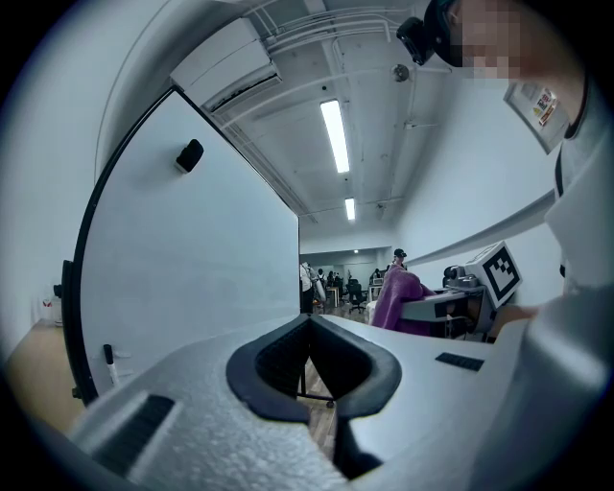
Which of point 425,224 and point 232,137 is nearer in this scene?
point 232,137

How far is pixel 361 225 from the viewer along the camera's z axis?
494.9cm

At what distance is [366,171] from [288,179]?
177.0 centimetres

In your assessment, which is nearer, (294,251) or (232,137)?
(294,251)

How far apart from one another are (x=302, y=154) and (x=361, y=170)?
4.107 ft

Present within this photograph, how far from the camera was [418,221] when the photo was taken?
9.263 ft

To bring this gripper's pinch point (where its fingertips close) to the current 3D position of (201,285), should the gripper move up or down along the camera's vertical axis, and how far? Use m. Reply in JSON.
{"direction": "down", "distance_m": 0.074}

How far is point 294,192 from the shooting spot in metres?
3.689

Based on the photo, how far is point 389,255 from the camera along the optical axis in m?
4.863

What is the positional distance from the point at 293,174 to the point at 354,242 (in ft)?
10.373

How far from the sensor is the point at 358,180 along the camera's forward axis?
10.179ft

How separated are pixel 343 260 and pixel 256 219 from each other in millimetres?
4904

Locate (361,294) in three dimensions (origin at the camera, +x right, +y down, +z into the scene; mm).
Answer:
(1746, 1614, 4298)

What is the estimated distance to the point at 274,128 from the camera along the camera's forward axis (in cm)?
194.4

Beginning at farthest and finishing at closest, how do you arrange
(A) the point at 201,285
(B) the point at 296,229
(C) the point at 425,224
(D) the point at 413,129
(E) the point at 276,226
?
(C) the point at 425,224, (D) the point at 413,129, (B) the point at 296,229, (E) the point at 276,226, (A) the point at 201,285

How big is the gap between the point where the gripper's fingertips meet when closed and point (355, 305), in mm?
5295

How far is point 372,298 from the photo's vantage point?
5484mm

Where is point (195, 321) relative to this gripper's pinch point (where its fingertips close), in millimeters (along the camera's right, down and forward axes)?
(-332, 175, 226)

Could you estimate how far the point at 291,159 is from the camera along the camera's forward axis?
264.0 cm

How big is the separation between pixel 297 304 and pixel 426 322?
41.46 inches

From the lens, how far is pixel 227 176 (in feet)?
1.685

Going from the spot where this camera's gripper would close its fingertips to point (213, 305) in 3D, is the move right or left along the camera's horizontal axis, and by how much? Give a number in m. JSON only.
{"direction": "left", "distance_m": 0.312}

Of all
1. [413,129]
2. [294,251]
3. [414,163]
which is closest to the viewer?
[294,251]

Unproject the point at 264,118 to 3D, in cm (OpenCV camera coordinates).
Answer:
(-62.5, -189.3, 174.4)

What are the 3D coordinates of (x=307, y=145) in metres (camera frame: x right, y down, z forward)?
(0.028, -1.756, 2.296)

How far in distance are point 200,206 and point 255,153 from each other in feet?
8.059

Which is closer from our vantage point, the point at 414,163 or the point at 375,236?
the point at 414,163
